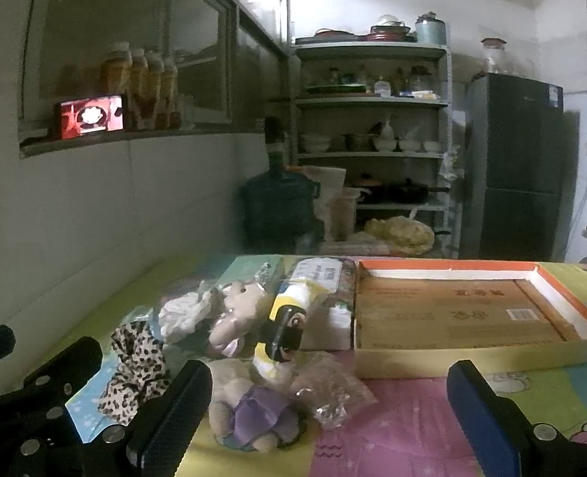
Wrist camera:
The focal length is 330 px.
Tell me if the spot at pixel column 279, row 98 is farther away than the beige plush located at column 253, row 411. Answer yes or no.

Yes

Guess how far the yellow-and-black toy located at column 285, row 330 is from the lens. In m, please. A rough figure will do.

The depth is 0.28m.

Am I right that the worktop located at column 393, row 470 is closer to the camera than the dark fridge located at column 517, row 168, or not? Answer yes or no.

Yes

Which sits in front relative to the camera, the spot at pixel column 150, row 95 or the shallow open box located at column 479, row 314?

The shallow open box located at column 479, row 314 is in front.

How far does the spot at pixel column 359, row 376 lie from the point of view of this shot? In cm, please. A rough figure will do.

28cm.

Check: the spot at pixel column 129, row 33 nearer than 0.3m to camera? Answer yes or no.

No

